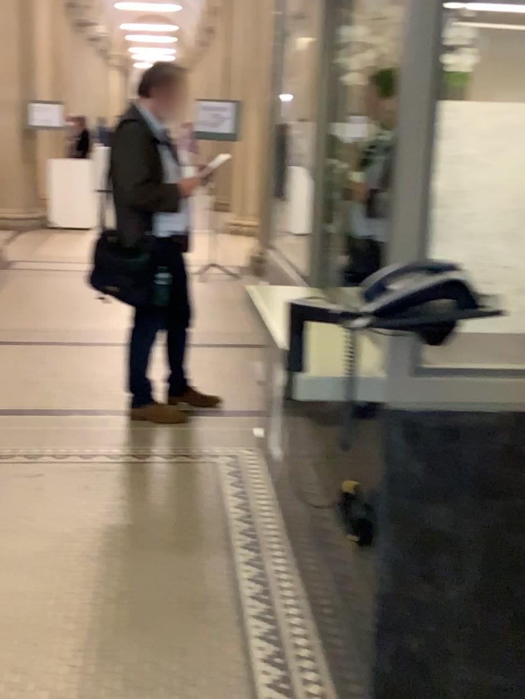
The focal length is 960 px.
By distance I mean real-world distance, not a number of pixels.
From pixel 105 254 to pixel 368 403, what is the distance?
293 cm

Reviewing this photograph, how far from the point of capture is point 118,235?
478 centimetres

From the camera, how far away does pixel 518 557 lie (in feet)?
7.39

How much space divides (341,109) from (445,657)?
2.14 m

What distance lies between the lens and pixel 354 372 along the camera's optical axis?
2079 mm

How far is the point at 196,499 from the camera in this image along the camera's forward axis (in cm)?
403

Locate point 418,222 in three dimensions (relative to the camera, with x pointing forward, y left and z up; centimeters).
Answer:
(207, -34, 27)

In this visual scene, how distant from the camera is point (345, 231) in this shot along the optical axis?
369cm

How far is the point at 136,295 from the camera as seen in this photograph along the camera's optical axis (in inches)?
190

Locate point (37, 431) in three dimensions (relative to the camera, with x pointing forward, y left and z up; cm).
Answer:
(479, 113, -41)

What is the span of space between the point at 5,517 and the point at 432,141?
244 cm

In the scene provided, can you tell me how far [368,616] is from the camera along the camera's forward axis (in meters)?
2.35

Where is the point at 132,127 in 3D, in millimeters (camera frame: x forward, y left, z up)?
(4666, 637, 1089)

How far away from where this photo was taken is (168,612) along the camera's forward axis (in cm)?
306

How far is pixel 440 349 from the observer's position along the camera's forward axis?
2.19 meters

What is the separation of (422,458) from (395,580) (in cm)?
30
